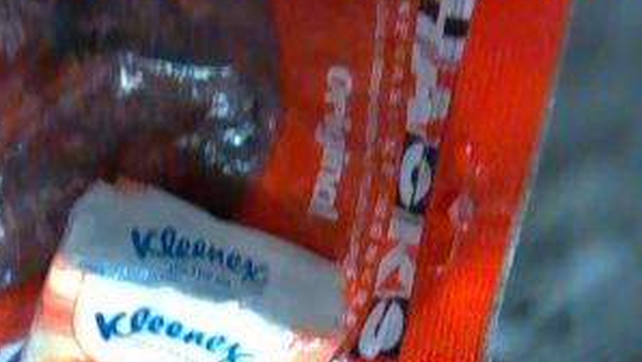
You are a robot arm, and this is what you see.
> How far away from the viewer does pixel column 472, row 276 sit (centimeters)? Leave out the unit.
17.0
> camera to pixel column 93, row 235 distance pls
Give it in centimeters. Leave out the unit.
11.6
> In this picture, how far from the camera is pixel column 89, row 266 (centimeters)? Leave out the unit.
11.2
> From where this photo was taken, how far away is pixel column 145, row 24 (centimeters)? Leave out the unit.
13.1
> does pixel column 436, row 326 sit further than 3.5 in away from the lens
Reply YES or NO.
YES
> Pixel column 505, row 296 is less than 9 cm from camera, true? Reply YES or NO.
NO
